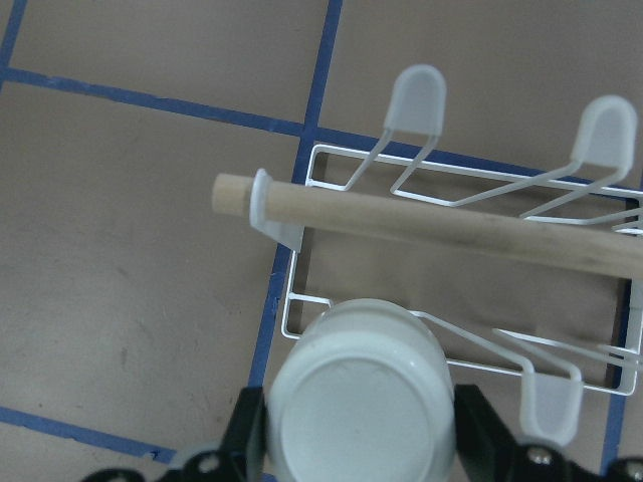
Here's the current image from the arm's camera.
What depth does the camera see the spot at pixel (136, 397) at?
32.0 centimeters

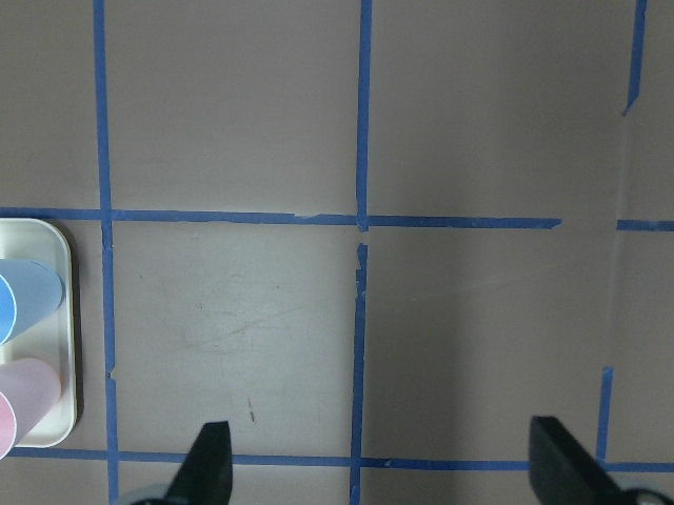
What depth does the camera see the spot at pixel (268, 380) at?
47.4 centimeters

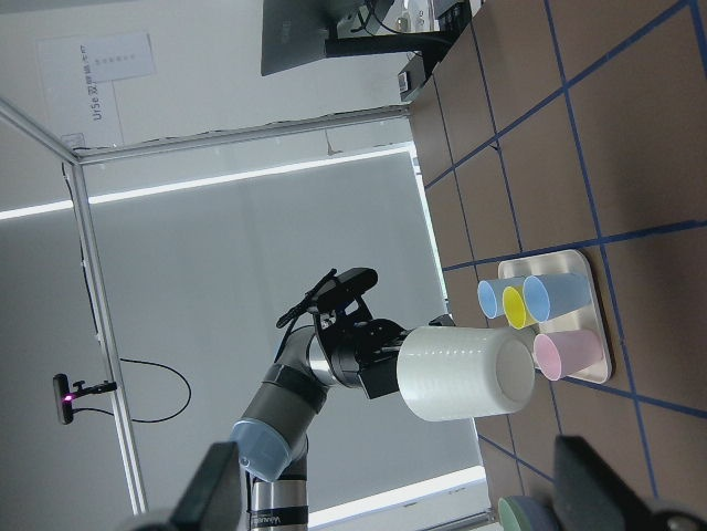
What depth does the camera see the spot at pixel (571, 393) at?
93.2 centimeters

